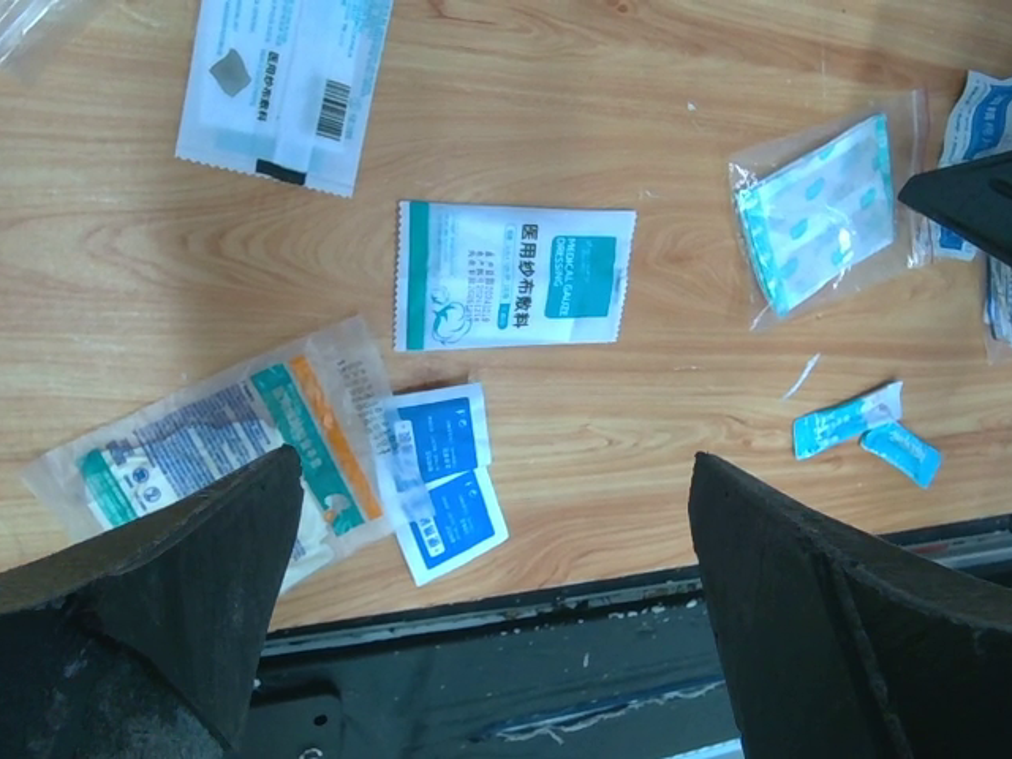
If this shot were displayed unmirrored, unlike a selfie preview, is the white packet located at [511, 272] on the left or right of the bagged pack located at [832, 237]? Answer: Left
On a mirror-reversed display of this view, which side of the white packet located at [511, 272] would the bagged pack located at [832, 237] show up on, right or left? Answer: Left
